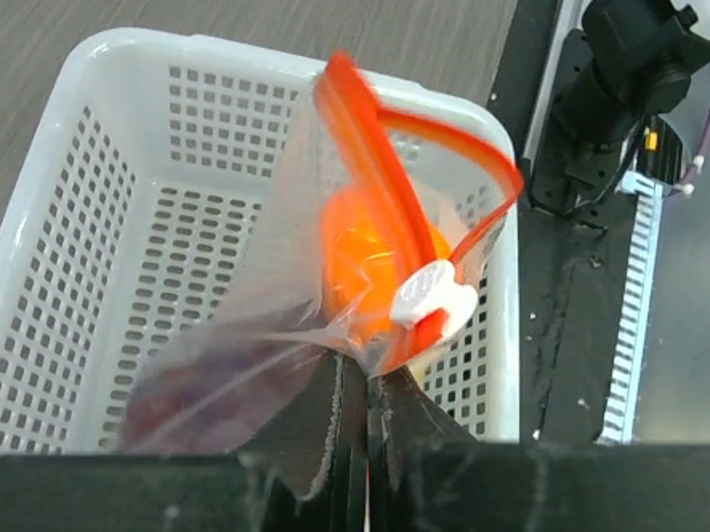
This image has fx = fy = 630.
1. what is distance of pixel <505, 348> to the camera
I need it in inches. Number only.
13.2
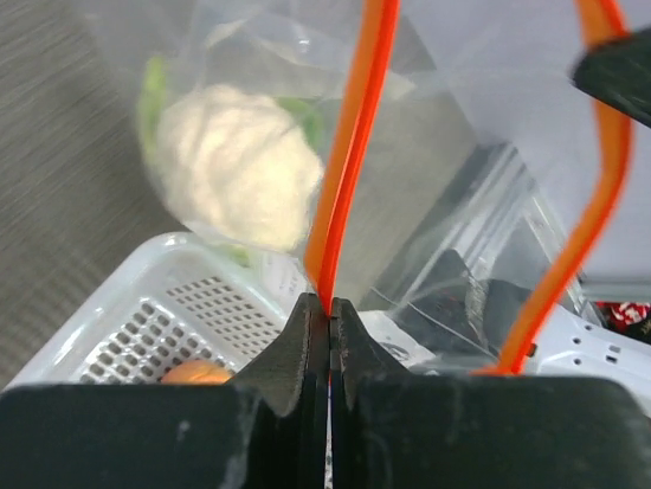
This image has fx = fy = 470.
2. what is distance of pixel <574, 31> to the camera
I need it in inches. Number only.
19.9
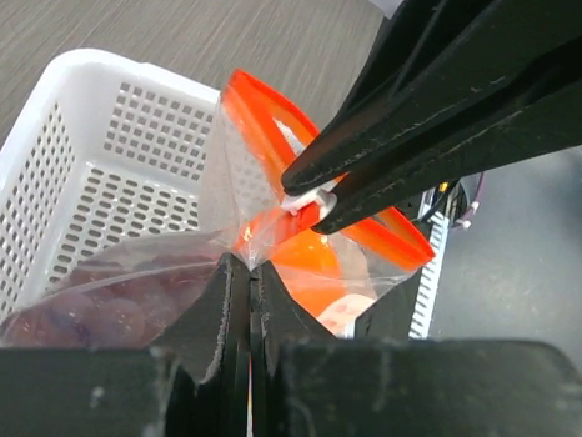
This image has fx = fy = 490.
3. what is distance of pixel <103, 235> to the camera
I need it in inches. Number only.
16.1
